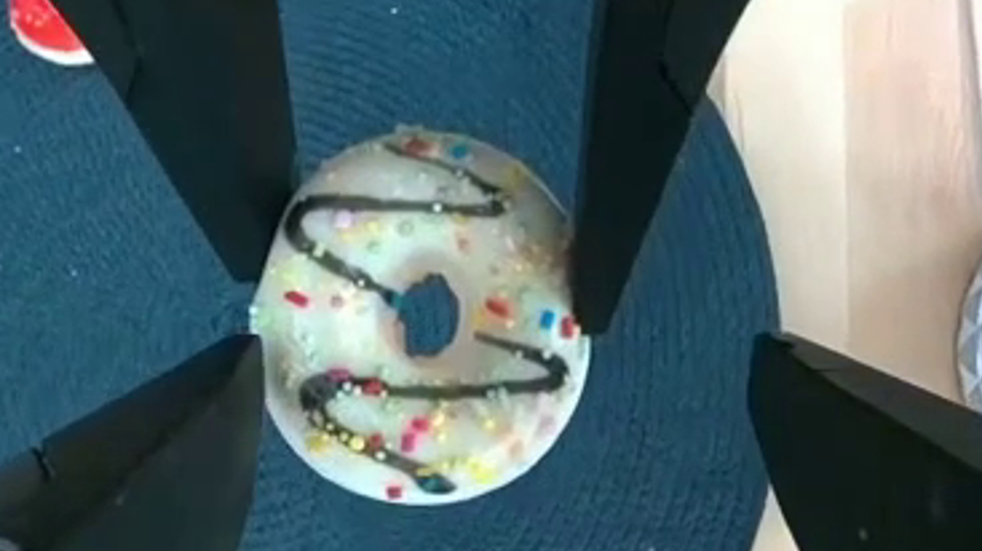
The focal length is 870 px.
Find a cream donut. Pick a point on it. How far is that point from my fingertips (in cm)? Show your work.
Where the fingertips would meet: at (529, 382), depth ≈ 10.9 cm
Cream donut: at (424, 429), depth ≈ 11.0 cm
Ahead = object depth - fingertip depth = 11.0 - 10.9 = 0.1 cm
Right of the fingertips ≈ -1.3 cm
Down from the fingertips ≈ 0.6 cm
Distance = √(ahead² + right² + down²) = √(0.1² + (-1.3)² + 0.6²) = 1.4 cm
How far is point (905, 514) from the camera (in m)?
0.077
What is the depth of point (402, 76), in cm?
32.4
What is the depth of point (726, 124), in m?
0.321
